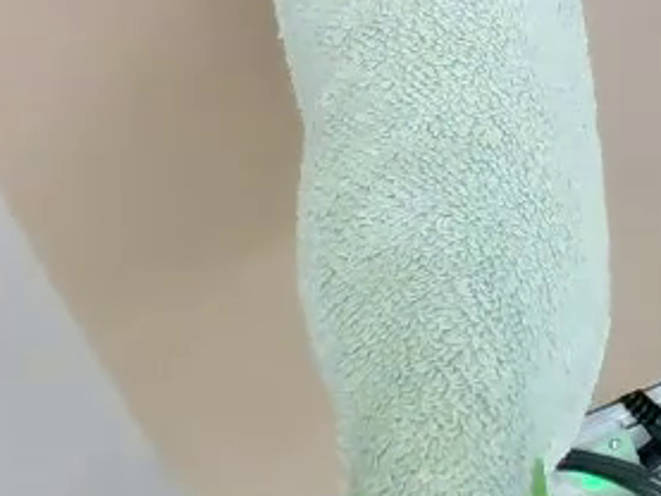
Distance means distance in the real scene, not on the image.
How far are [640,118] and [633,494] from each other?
0.382 meters

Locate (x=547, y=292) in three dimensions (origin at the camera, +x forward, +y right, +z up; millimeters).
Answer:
(142, 37, -7)

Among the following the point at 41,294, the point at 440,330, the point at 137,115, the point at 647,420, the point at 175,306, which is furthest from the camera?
the point at 41,294

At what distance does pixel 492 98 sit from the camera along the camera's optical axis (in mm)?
151

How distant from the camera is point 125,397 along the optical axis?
0.539 meters

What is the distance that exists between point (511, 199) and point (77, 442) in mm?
1535

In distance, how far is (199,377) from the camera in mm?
532

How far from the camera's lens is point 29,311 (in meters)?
1.455

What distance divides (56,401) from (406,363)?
1.499m

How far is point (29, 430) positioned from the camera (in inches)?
60.72

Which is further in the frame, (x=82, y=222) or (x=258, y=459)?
(x=258, y=459)

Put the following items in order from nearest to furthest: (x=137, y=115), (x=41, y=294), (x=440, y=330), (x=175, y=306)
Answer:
(x=440, y=330)
(x=137, y=115)
(x=175, y=306)
(x=41, y=294)

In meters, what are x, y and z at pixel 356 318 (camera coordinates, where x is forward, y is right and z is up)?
(0.139, 0.004, -0.011)

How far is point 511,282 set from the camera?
5.47 inches

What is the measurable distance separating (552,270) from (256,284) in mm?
374

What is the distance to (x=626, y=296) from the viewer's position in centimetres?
50.1

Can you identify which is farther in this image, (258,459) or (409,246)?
(258,459)

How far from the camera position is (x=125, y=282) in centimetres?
51.2

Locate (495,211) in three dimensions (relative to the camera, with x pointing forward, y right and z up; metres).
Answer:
(0.143, 0.027, 0.006)

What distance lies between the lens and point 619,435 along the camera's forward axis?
68.8 cm

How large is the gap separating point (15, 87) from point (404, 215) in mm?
392

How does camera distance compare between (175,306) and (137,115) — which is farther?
(175,306)

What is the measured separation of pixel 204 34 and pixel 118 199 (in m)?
0.108
